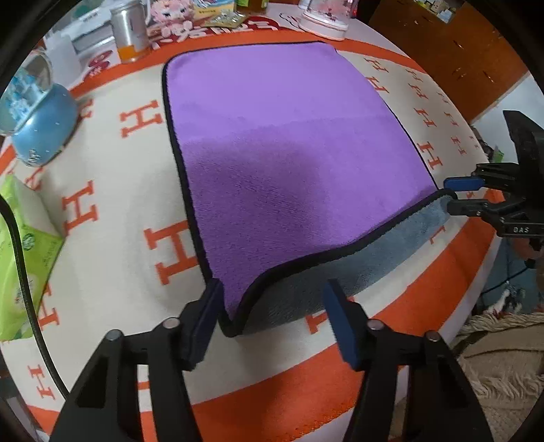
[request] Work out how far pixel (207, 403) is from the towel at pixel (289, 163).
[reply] roughly 209 mm
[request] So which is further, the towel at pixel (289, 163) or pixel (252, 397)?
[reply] the towel at pixel (289, 163)
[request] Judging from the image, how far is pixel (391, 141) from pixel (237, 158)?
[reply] roughly 188 mm
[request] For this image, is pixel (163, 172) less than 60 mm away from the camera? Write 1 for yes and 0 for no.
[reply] 0
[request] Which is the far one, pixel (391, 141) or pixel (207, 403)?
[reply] pixel (391, 141)
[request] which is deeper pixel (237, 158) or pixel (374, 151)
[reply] pixel (374, 151)
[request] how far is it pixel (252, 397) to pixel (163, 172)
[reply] roughly 195 mm
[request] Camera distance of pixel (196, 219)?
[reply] roughly 147 mm
